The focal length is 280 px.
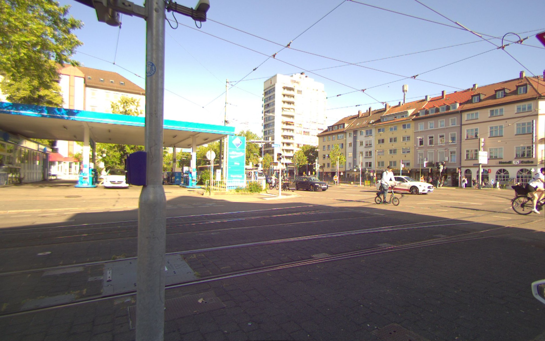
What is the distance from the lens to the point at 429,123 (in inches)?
2383

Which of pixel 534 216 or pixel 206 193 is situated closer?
pixel 534 216

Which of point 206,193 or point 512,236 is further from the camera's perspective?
point 206,193

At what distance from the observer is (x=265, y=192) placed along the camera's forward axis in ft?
63.9

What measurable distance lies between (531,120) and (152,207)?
5864 centimetres

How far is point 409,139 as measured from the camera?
6415 cm

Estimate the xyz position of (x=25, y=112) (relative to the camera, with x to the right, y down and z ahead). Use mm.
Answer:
(-15405, -3543, 17281)

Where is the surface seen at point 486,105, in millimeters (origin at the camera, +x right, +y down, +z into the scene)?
(38662, -11727, 50963)

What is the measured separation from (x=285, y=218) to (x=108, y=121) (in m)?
17.2

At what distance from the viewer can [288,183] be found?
25856 mm

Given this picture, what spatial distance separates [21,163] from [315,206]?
99.0ft

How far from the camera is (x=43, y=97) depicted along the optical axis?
50.2m

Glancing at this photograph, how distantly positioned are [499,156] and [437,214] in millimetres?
52012

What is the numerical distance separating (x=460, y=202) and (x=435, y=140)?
51.6 m

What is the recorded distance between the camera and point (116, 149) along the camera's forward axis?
50003 mm

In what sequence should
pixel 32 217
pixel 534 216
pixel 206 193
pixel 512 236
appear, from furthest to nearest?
pixel 206 193 > pixel 534 216 > pixel 32 217 > pixel 512 236

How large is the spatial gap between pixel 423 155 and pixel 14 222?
6671 centimetres

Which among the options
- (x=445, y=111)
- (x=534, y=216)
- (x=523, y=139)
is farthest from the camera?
(x=445, y=111)

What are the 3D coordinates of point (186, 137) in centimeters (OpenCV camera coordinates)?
(-875, -338, 2780)

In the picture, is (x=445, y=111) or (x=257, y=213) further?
(x=445, y=111)

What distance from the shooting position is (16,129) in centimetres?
2495

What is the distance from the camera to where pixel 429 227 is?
7.37 m

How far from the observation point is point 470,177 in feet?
159
